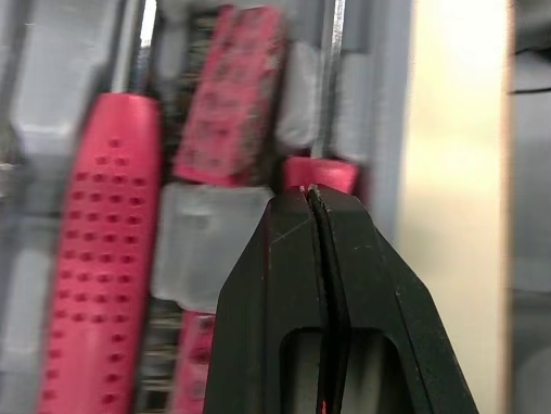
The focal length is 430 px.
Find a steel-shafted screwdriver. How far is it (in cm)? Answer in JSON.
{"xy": [110, 213], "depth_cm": 10.3}
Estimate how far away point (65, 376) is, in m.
0.099
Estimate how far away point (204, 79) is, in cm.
11.3
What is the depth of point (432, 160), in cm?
13.5
